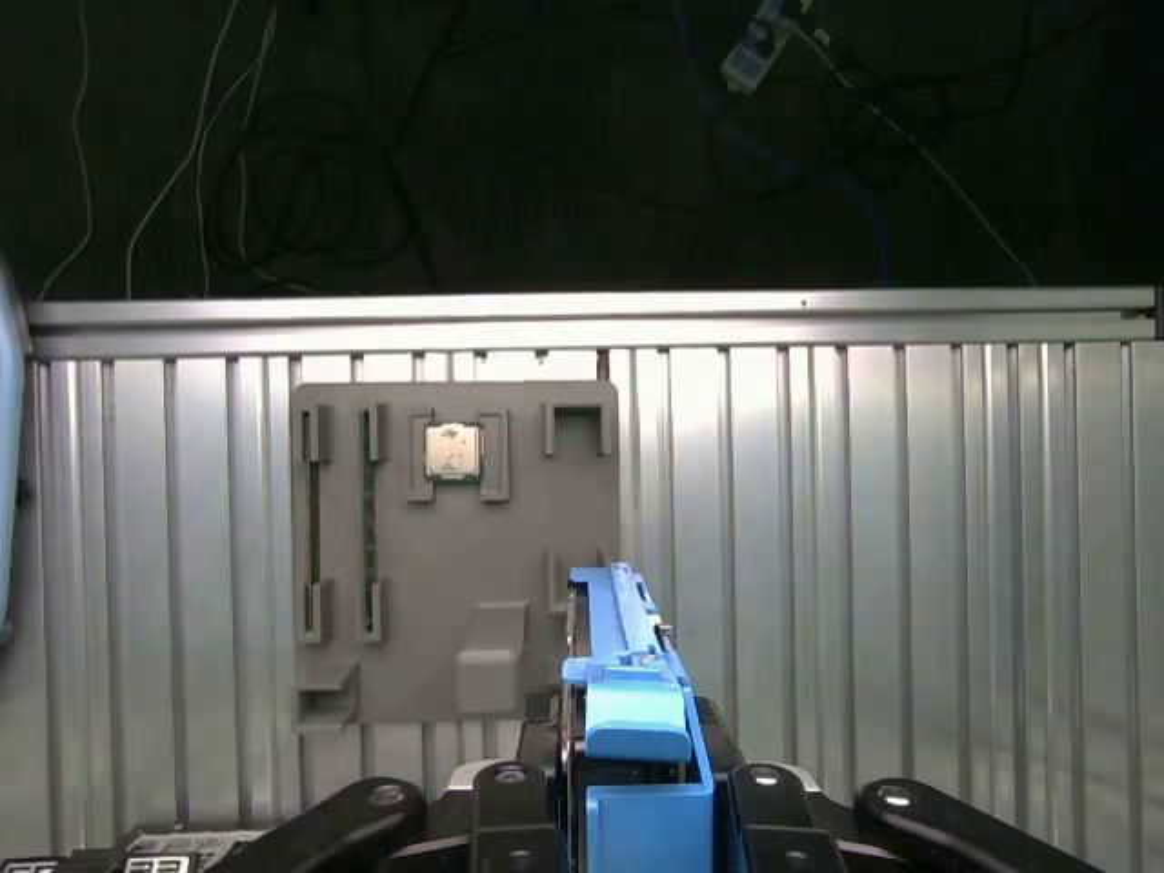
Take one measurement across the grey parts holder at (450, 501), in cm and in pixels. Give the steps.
Real size ≈ 20.4 cm
Edge pixels: (296, 556), (620, 554)
Size in the image = √((620 − 296)² + (556 − 554)²) = 324 px
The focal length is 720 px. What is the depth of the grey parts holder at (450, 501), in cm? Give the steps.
Depth = focal length × real size / size in the image = 720 × 20.4 / 324 = 45.3 cm
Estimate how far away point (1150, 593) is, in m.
0.484
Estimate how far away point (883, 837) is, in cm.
10.6
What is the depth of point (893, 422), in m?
0.478
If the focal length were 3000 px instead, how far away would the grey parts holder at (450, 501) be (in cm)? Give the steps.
Depth = focal length × real size / size in the image = 3000 × 20.4 / 324 = 188.9 cm
